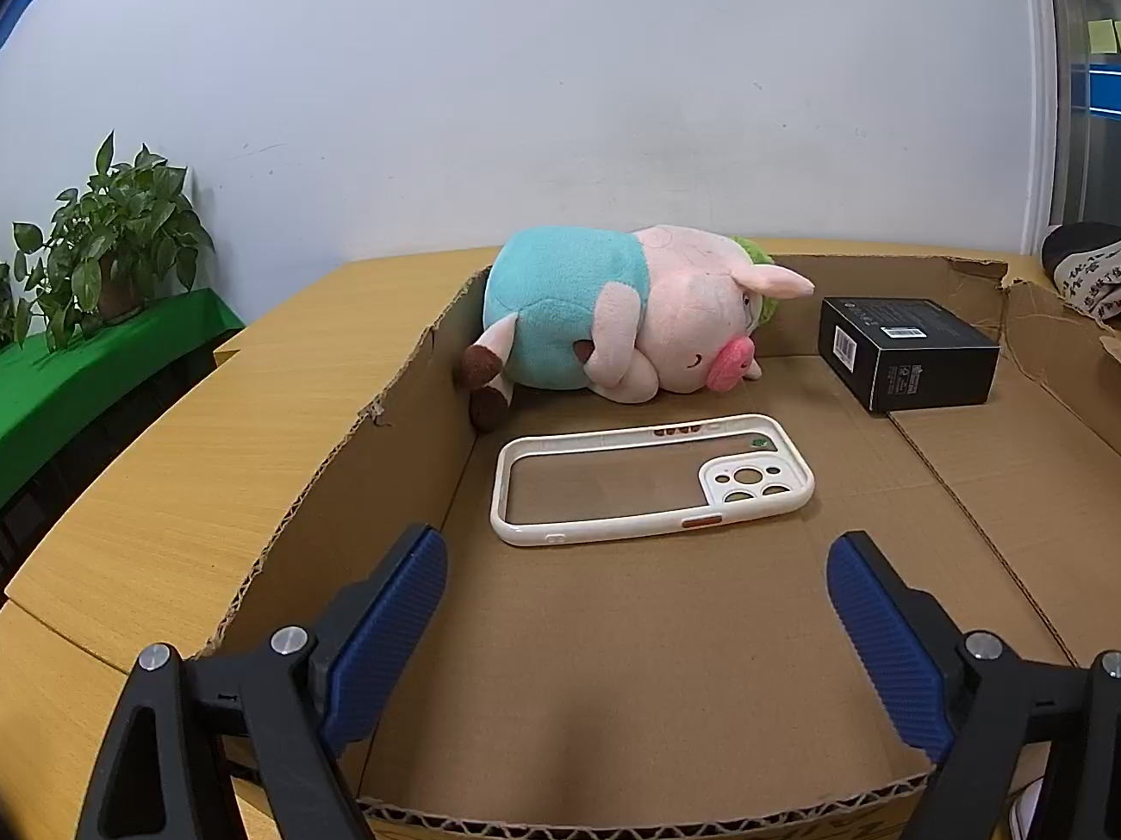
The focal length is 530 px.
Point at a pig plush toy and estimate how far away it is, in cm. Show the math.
Location: (615, 314)
Opposite edges: (483, 334), (808, 280)
Size in the image = sqrt((808 - 483)^2 + (334 - 280)^2) = 329 px
Actual size ≈ 17.8 cm
Depth = focal length * actual size / size in the image = 530 * 17.8 / 329 = 28.7 cm
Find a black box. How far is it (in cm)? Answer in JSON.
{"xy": [898, 352], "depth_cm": 28.9}
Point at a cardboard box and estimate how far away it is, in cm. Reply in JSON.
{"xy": [649, 714], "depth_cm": 14.7}
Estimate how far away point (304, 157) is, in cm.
72.2
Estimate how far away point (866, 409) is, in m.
0.316
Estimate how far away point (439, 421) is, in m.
0.236
